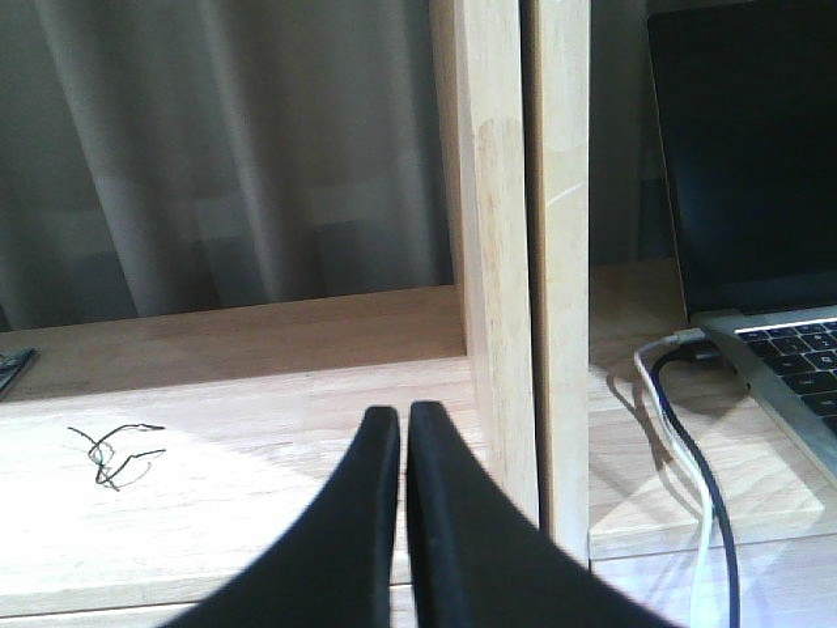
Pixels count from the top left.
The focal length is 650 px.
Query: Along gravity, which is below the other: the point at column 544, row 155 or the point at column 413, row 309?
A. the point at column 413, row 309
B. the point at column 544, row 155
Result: A.
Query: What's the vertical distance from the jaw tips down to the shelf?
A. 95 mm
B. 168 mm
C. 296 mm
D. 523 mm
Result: B.
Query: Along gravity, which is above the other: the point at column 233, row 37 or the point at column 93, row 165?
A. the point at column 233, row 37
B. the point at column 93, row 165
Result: A.
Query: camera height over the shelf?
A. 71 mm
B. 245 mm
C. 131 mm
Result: B.
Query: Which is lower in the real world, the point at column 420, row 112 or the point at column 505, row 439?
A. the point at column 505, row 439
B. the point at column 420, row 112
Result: A.
